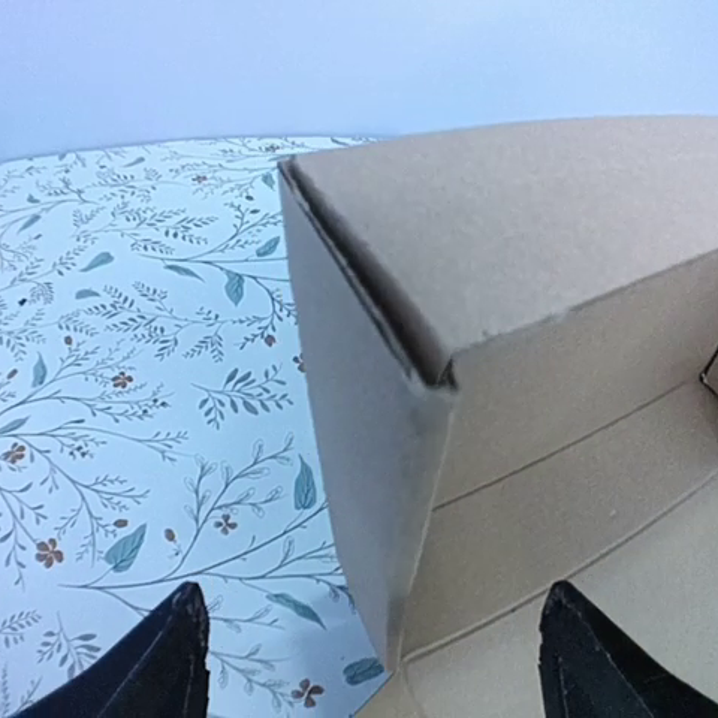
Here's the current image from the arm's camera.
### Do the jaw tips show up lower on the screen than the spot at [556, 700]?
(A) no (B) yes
A

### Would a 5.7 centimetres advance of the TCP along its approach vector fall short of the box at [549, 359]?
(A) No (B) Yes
B

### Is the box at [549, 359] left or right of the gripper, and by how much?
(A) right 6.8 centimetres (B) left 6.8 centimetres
A

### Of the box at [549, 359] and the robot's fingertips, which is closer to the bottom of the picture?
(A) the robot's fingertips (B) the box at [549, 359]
A

